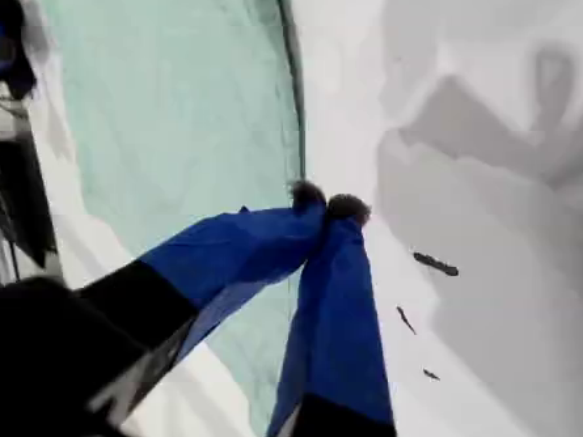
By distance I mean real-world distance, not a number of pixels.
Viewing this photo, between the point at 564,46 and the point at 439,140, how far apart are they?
3.9cm

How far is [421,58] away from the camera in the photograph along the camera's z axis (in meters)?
0.159

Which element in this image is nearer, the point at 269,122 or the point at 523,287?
the point at 523,287

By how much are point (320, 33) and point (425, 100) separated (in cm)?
4.6

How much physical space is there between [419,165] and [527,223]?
3.5cm

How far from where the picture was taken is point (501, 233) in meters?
0.148

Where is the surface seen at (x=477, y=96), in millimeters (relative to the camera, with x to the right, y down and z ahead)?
(42, -28, 146)

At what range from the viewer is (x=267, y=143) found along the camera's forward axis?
22.9 centimetres

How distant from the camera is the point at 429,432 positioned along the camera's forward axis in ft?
0.610

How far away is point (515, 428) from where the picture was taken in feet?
0.513

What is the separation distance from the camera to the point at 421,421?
0.617 ft

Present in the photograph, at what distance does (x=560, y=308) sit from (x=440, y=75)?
0.199 feet

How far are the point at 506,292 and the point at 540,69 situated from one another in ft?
0.169

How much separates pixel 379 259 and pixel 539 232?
5.8 cm

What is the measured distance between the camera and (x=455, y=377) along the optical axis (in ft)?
0.563

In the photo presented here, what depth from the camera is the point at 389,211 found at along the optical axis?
0.181 meters

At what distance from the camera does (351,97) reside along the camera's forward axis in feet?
0.605

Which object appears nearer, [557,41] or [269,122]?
[557,41]

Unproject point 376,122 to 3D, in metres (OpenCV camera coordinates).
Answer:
(0.023, -0.026, 0.178)

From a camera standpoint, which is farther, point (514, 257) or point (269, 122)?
point (269, 122)

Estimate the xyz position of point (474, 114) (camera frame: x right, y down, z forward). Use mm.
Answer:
(42, -24, 148)
